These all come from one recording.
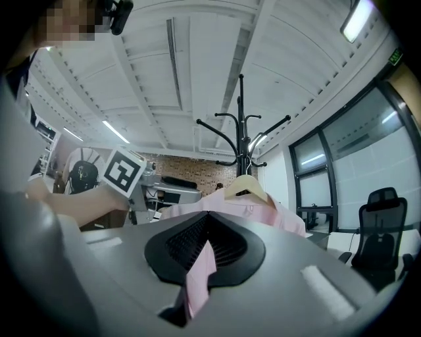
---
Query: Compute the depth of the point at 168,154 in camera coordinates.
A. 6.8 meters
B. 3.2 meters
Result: B. 3.2 meters
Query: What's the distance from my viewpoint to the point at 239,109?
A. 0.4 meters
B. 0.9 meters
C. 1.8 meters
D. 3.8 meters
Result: A. 0.4 meters
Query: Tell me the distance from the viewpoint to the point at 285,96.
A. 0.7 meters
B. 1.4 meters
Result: B. 1.4 meters
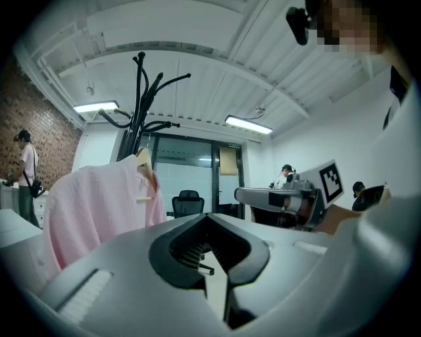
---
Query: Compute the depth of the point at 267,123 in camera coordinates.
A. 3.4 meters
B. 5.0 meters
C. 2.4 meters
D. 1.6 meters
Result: C. 2.4 meters
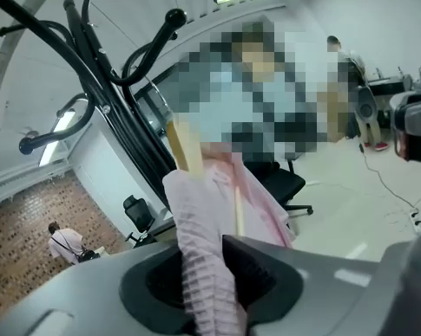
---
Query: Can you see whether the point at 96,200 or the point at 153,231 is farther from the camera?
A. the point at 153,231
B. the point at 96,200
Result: B. the point at 96,200
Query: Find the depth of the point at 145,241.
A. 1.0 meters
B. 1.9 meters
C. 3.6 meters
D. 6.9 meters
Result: B. 1.9 meters
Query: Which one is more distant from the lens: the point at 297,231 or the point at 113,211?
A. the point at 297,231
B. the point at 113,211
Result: B. the point at 113,211
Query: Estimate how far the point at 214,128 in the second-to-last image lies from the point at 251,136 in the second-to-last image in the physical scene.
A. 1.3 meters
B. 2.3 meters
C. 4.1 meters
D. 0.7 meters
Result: A. 1.3 meters
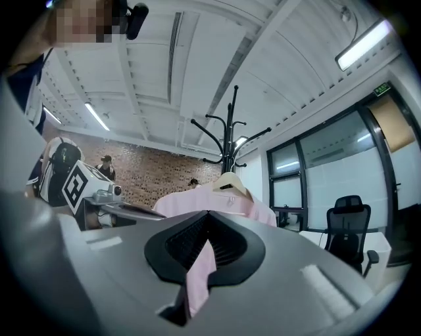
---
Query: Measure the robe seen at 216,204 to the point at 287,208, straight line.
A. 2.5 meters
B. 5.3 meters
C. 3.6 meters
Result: A. 2.5 meters
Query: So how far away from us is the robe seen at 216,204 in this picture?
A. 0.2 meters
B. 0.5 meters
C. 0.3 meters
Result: C. 0.3 meters
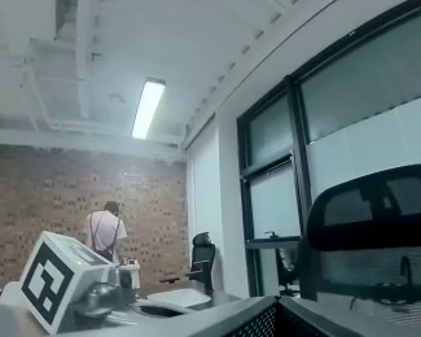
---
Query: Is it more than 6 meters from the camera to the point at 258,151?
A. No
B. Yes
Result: A. No
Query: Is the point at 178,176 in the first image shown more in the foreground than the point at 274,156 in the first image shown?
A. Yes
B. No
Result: B. No
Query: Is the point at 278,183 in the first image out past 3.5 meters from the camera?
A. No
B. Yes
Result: A. No
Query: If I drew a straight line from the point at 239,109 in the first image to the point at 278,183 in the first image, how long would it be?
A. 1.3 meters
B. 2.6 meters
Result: B. 2.6 meters
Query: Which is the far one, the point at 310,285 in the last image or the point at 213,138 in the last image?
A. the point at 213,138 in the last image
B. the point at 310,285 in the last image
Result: A. the point at 213,138 in the last image
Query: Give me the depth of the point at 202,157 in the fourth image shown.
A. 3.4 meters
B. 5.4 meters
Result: A. 3.4 meters
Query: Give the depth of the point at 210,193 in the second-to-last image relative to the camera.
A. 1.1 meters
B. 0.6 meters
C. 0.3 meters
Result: C. 0.3 meters
